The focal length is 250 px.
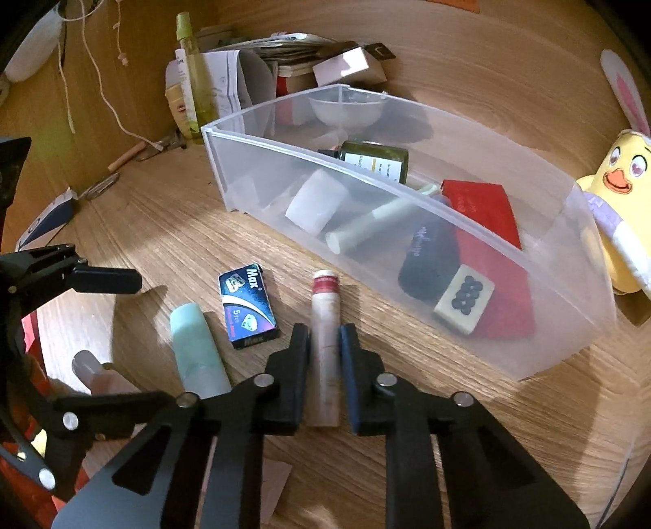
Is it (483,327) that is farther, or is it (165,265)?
(165,265)

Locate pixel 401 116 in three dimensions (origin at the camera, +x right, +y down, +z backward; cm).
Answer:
(7.6, -14.5, -19.7)

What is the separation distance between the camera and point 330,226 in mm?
132

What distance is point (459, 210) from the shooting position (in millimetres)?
157

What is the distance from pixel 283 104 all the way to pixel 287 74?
12.1 centimetres

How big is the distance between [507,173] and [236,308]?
0.778 ft

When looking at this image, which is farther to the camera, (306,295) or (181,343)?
(306,295)

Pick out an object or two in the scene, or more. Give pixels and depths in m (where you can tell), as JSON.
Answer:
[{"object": "white block", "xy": [315, 202], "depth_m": 0.125}, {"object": "mint-green tube", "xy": [197, 350], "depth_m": 0.113}, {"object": "red card", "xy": [484, 212], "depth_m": 0.151}, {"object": "counter", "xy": [502, 400], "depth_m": 0.098}, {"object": "red band", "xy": [325, 284]}, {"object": "black case", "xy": [427, 261], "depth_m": 0.100}]

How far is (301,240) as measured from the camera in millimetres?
166

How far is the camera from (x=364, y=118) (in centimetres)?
22.4

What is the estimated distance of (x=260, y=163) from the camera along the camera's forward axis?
13.1 cm

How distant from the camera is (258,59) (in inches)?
8.31

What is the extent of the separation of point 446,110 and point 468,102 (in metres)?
0.034

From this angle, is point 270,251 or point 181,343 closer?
point 181,343

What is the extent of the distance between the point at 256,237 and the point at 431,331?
0.439 feet

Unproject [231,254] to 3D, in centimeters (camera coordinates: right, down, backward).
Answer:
(-6.3, -1.1, -17.0)

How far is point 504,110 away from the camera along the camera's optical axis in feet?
0.663

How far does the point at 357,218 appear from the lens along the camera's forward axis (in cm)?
11.4
